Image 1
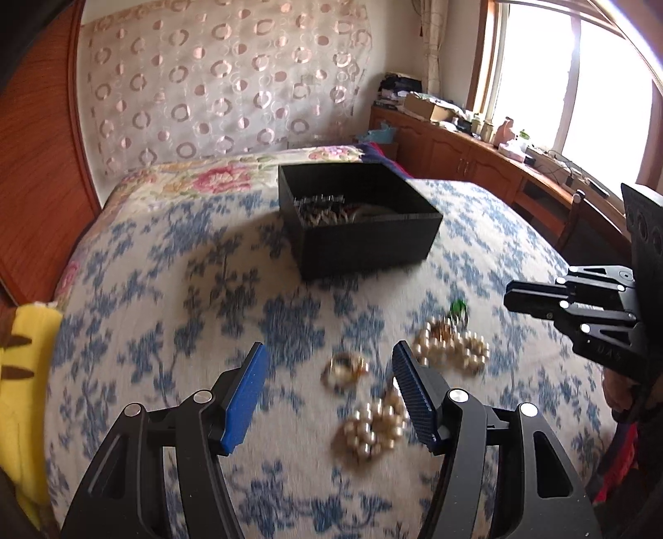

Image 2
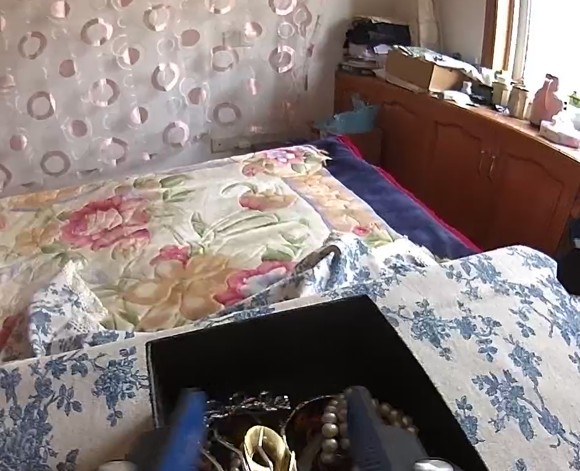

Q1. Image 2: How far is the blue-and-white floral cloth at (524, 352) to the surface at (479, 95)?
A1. 166.1 cm

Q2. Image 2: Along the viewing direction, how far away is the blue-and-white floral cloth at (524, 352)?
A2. 25.0 cm

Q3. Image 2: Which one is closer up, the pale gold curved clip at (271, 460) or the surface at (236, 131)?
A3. the pale gold curved clip at (271, 460)

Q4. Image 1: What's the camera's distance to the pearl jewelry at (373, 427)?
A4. 13.0 cm

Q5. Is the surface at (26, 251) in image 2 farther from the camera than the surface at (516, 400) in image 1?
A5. yes

